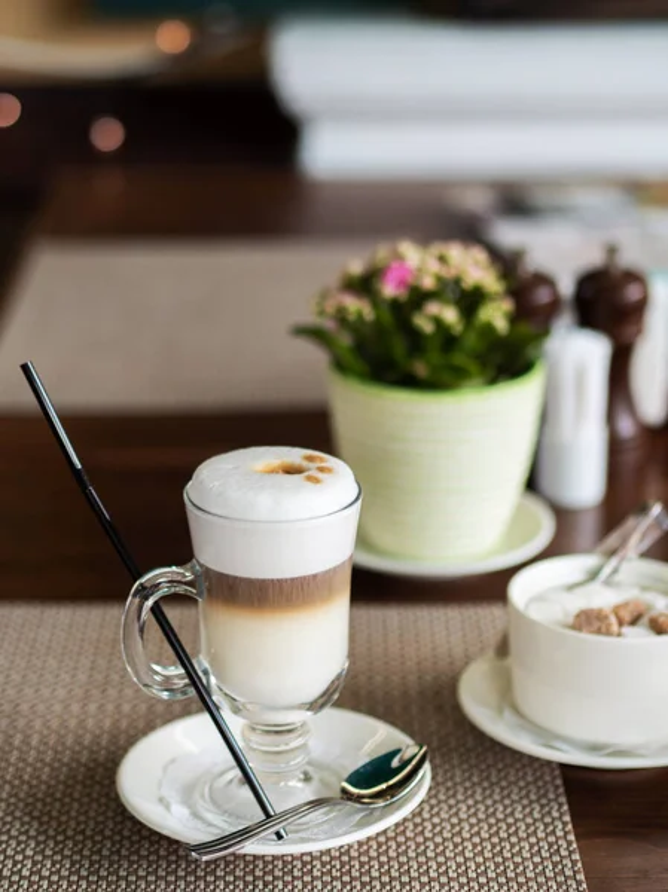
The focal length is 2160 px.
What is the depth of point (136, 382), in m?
1.614
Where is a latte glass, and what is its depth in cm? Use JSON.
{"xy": [259, 638], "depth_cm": 93.9}
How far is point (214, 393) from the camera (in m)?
1.587
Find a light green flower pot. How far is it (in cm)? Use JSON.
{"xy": [438, 461], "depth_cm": 123.2}
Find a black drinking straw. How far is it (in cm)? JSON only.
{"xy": [137, 573], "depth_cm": 92.8}
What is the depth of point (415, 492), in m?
1.237
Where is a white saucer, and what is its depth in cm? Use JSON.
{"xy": [325, 747], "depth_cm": 99.8}
